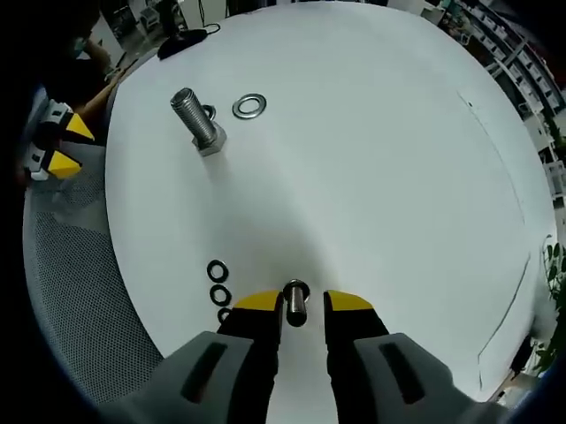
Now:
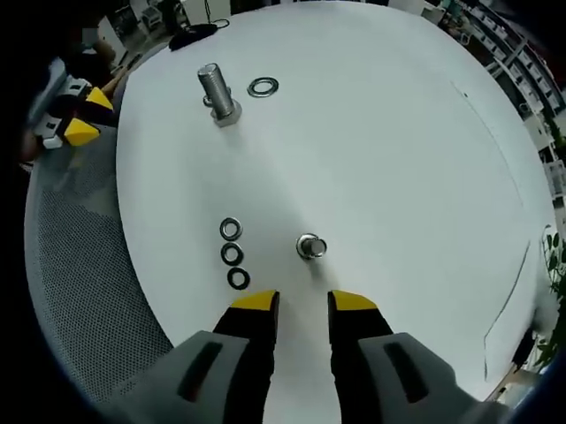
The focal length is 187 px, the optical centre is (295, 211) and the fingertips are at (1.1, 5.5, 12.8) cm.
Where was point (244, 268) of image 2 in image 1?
[226, 287]
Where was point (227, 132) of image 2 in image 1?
[211, 162]
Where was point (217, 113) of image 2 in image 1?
[199, 141]
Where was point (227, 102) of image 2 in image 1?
[209, 129]
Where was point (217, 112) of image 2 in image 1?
[199, 140]
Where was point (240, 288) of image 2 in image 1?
[221, 304]
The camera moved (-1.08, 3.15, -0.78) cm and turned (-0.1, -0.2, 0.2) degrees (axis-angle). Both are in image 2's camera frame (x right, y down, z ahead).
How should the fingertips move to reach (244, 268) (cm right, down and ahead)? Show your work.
Match in image 1: (226, 287)
Lens distortion: too large to triangulate
Depth ≈ 14.2 cm
Right of the camera ≈ -4.1 cm
Down from the camera ≈ 4.7 cm
From the fingertips = (right, down, depth) - fingertips = (-4.1, 4.7, 14.2) - (1.1, 5.5, 12.8) = (-5.2, -0.8, 1.4) cm
Would closing now pinch that exact spot? no
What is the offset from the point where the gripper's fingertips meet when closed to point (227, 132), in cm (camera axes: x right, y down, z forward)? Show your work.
Match in image 1: (211, 162)
Lens distortion: too large to triangulate
Depth ≈ 16.7 cm
Right of the camera ≈ -6.8 cm
Down from the camera ≈ -7.9 cm
From the fingertips = (right, down, depth) - fingertips = (-6.8, -7.9, 16.7) - (1.1, 5.5, 12.8) = (-7.9, -13.4, 3.9) cm
Would closing now pinch that exact spot? no
